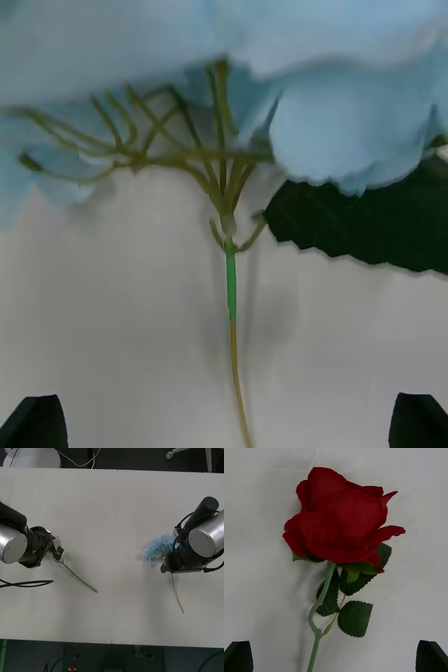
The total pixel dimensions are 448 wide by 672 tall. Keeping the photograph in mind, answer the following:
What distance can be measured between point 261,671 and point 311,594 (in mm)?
105

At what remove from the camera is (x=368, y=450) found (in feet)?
0.54

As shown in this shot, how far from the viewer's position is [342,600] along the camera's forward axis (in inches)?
7.96

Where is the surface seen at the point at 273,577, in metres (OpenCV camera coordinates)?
(-0.060, 0.016, 0.175)

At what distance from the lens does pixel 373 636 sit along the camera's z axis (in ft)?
0.76

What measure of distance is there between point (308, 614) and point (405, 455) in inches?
7.46

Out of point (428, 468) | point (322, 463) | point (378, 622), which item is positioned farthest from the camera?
point (378, 622)

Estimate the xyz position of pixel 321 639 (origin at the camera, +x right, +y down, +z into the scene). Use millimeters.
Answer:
(-16, 92, 211)

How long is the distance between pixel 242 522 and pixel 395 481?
15.0 cm

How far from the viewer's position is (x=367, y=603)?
0.21m

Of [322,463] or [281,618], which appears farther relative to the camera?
[281,618]

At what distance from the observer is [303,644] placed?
206 millimetres

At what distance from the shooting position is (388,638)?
0.24 m

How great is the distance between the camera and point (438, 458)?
186 mm

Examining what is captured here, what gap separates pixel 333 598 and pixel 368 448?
0.15 metres

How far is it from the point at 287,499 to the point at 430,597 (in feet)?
0.69

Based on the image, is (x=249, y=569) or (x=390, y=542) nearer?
(x=249, y=569)

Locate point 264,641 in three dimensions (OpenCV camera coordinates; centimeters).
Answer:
(-7.5, 8.6, 19.2)

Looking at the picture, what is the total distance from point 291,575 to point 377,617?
0.385ft

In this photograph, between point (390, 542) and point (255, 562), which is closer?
point (255, 562)

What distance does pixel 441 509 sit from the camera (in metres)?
0.20

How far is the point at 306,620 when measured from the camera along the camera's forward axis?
19.9 centimetres

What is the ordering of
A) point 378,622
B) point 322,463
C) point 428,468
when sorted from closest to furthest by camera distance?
1. point 322,463
2. point 428,468
3. point 378,622
